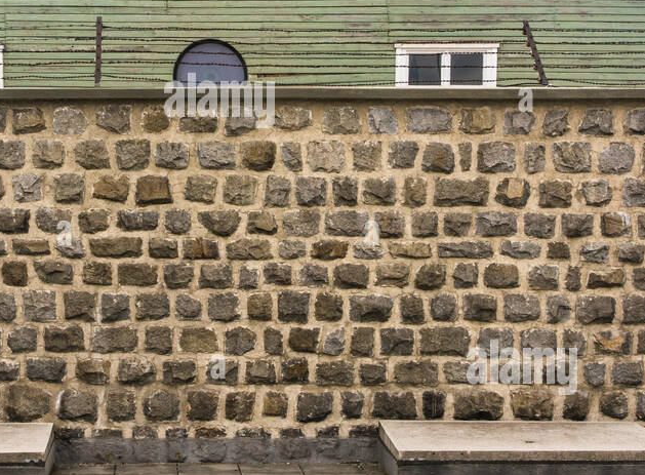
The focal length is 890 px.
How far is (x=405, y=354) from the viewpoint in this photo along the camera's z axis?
6.00m

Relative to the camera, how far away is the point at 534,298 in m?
6.08

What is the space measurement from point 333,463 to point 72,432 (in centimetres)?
170

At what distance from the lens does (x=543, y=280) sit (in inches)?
239

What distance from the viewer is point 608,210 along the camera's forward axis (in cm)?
609

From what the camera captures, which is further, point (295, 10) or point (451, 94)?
point (295, 10)

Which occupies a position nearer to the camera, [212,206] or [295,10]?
[212,206]

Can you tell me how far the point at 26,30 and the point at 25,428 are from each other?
6.54 m

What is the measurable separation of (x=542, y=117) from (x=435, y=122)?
28.0 inches

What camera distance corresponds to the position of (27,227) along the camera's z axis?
556 centimetres

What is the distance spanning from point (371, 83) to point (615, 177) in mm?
5316

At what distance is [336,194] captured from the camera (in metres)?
5.84

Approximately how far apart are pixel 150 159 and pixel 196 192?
1.20 feet

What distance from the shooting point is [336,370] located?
5.95 metres

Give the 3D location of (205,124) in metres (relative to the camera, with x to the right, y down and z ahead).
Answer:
(-0.75, -0.73, 5.65)

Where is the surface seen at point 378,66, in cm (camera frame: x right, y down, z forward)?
(69, -209, 1083)

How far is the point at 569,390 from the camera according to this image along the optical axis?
20.3ft

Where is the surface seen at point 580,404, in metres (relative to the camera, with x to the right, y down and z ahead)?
(1.68, 1.08, 6.22)

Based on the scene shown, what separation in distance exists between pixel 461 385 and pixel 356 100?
2.00 metres

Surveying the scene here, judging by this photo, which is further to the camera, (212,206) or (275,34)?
(275,34)

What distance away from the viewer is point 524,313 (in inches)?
240
